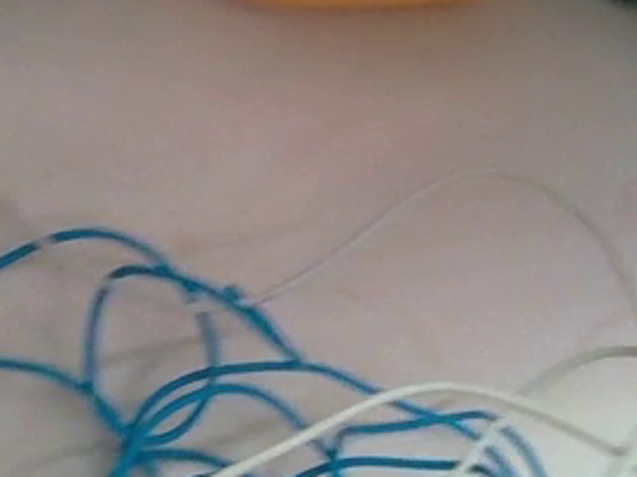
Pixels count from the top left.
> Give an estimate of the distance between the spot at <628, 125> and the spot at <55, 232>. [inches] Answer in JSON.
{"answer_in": 8.1}
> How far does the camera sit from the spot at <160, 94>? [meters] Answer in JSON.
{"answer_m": 0.201}
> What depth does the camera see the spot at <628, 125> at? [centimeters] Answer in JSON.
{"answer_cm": 30.8}
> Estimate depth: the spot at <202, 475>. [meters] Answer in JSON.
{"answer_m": 0.179}
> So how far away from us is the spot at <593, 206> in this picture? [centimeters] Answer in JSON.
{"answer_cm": 28.3}
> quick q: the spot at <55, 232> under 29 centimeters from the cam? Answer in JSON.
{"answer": true}
